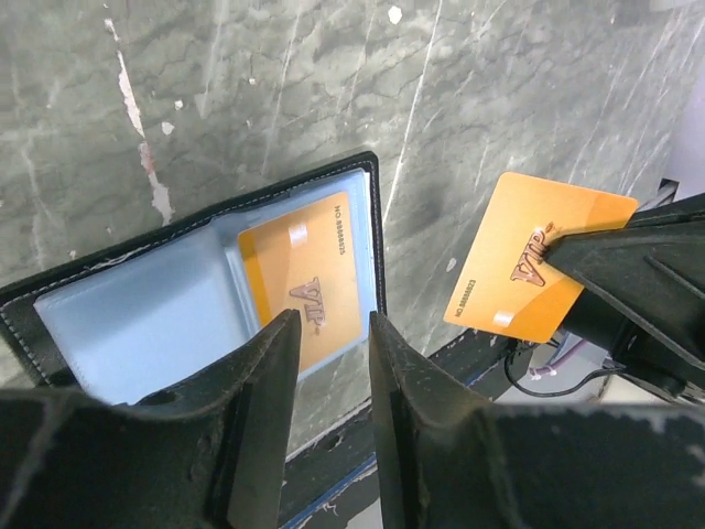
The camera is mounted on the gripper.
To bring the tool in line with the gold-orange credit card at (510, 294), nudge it right.
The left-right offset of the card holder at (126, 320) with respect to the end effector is 7.8 cm left.
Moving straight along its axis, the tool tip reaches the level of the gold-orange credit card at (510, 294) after 3.8 cm.
